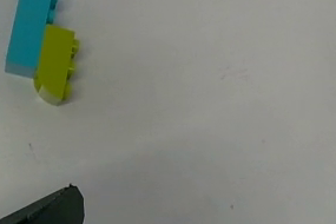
Please tell me how long the yellow-green brick located at (55,61) is. (Unit: inches) Answer: At full length, the yellow-green brick located at (55,61) measures close to 2.0 inches.
Can you estimate how wide the yellow-green brick located at (55,61) actually is in inches? Answer: The yellow-green brick located at (55,61) has a width of 0.9 inches.
How far into the scene is the cyan brick located at (32,38), counting from the camera in inches? Answer: The z-distance from the camera to the cyan brick located at (32,38) is 11.8 inches.
what is distance between the cyan brick located at (32,38) and the yellow-green brick located at (55,61)
(Unit: inches) Answer: The real-world distance between the cyan brick located at (32,38) and the yellow-green brick located at (55,61) is approximately 0.8 inches.
